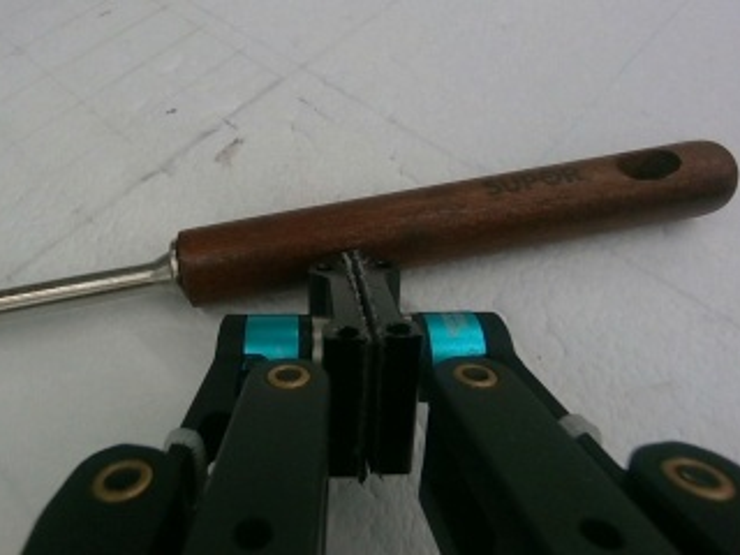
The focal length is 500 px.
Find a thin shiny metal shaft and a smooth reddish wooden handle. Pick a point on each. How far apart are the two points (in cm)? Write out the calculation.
Thin shiny metal shaft: at (156, 271), depth ≈ 11.5 cm
Smooth reddish wooden handle: at (671, 181), depth ≈ 11.7 cm
Offset across the image ≈ 12.2 cm
Depth offset = 11.7 - 11.5 = 0.2 cm
Straight-line distance = √(offset across the image² + depth offset²) = √(12.2² + 0.2²) = 12.2 cm
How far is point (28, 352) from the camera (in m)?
0.109
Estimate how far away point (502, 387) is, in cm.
6.6
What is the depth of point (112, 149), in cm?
13.7
